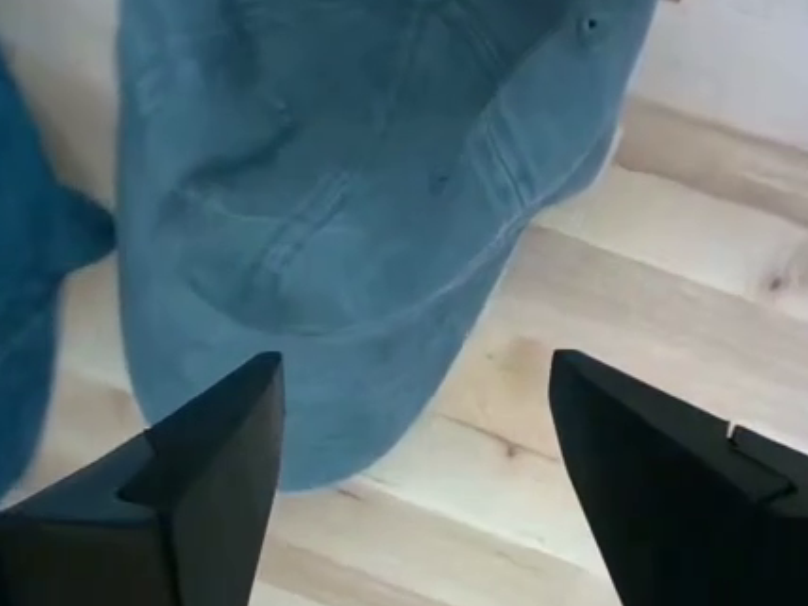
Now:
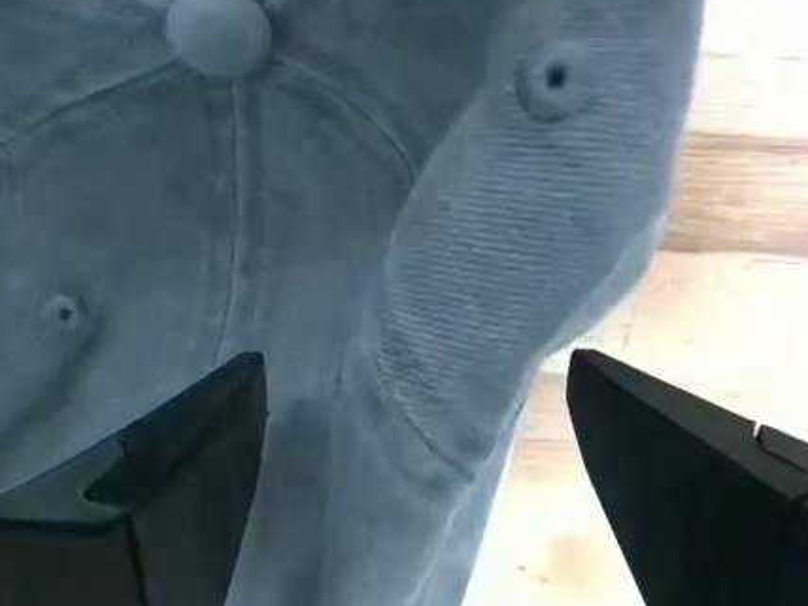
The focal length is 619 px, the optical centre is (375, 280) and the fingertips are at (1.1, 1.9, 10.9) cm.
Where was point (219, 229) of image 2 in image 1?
[382, 89]
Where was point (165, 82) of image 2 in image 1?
out of view
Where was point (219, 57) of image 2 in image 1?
out of view
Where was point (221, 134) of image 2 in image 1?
[402, 36]
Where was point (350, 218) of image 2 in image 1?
[453, 99]
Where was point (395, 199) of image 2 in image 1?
[489, 92]
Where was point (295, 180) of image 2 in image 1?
[431, 71]
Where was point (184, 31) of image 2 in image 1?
out of view
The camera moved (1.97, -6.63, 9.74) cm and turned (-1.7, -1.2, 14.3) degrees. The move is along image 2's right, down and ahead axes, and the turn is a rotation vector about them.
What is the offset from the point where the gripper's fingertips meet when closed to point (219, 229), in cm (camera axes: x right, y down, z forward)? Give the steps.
Same point in image 1: (382, 89)
Lens distortion: small
With the camera's turn undone = (382, 89) rotated by (1.7, 1.2, -14.3) degrees = (345, 72)
Parallax in y = 72 - 229 = -157 px
Pixels from centre = 72 - 280 = -208 px
Depth = (focal length * move down - pixels from centre * move ahead) / parallax = (619 * (-6.63) - (-208) * 9.74) / (-157) = (-4103.97 - (-2025.92)) / (-157) = -2078.05 / (-157) = 13.2 cm
Right of the camera = (x - centre x) * depth / focal length = (219 - 375) * 13.2 / 619 = -3.3 cm
Down from the camera = (y - centre y) * depth / focal length = (229 - 280) * 13.2 / 619 = -1.1 cm
From the fingertips = (right, down, depth) - fingertips = (-3.3, -1.1, 13.2) - (1.1, 1.9, 10.9) = (-4.4, -3.0, 2.3) cm
Between the fingers? no
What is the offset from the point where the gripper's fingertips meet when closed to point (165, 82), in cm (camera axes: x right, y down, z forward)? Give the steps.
Same point in image 1: out of view, so can't triangulate
Depth: about 11.5 cm
Right of the camera = (x - centre x) * depth / focal length = (165 - 375) * 11.5 / 619 = -3.9 cm
Down from the camera = (y - centre y) * depth / focal length = (82 - 280) * 11.5 / 619 = -3.7 cm
From the fingertips = (right, down, depth) - fingertips = (-3.9, -3.7, 11.5) - (1.1, 1.9, 10.9) = (-5.0, -5.6, 0.6) cm
Between the fingers? no
